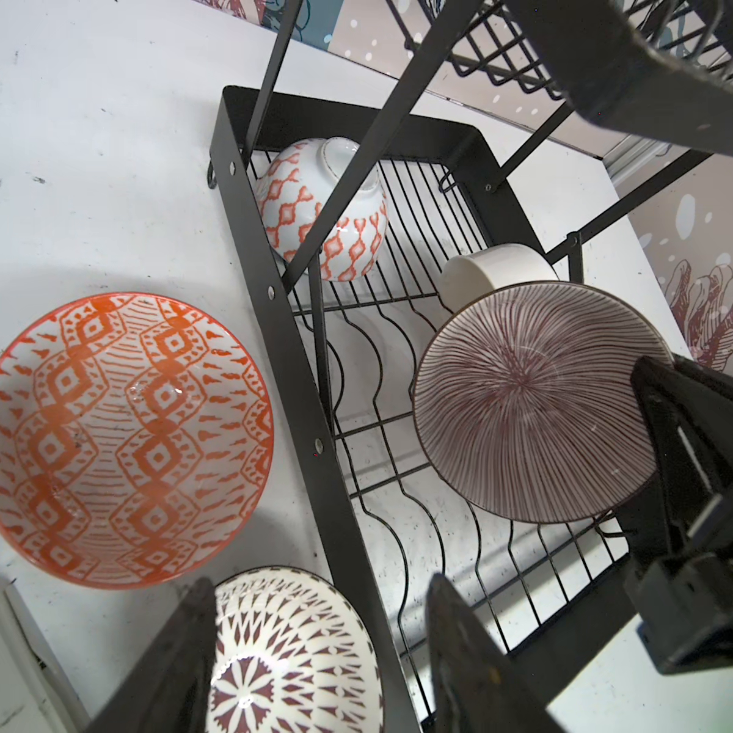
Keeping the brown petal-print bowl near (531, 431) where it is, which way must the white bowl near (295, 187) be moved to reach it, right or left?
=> right
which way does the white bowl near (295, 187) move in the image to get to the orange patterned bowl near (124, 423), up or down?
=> down
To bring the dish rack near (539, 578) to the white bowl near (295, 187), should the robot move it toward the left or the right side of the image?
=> left
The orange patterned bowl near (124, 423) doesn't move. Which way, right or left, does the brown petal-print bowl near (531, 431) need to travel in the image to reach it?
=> left
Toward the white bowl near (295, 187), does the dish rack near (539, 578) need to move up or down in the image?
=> up
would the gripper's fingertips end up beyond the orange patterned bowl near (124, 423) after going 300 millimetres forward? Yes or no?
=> yes
